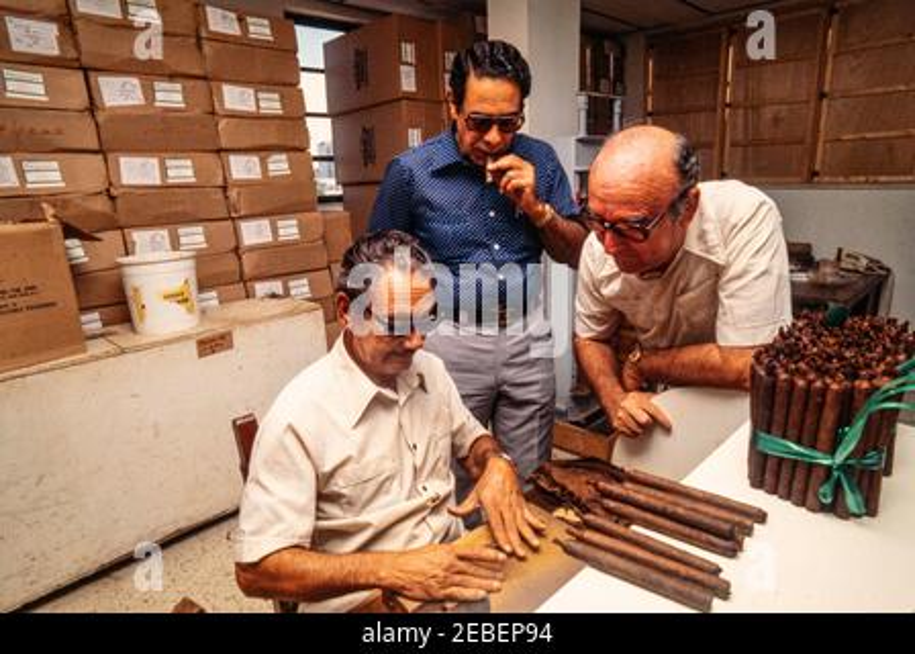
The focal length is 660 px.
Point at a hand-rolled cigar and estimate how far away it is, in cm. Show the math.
Location: (654, 561)
Opposite edges: (568, 530), (730, 589)
Span in pixels = √((730 - 568)² + (589 - 530)²) = 172 px
True span ≈ 18.0 cm
Distance from the camera = focal length × true span / span in pixels = 660 × 18.0 / 172 = 69.1 cm
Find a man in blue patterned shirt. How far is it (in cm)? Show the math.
Location: (489, 246)
Opposite edges: (468, 50), (521, 475)
Span in pixels = √((521 - 468)² + (475 - 50)²) = 428 px
True span ≈ 92.8 cm
Distance from the camera = focal length × true span / span in pixels = 660 × 92.8 / 428 = 143.1 cm
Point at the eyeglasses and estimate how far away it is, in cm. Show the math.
Location: (628, 225)
Opposite edges: (579, 221), (685, 195)
Span in pixels = √((685 - 579)² + (221 - 195)²) = 109 px
True span ≈ 16.7 cm
Distance from the camera = focal length × true span / span in pixels = 660 × 16.7 / 109 = 101.1 cm
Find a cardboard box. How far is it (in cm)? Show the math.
Location: (137, 52)
Opposite edges: (76, 39), (203, 64)
Span in pixels = √((203 - 76)² + (64 - 39)²) = 129 px
True span ≈ 33.8 cm
Distance from the camera = focal length × true span / span in pixels = 660 × 33.8 / 129 = 172.9 cm
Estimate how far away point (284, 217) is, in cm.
210.2
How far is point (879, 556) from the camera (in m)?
0.73
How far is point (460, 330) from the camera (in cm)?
144.4
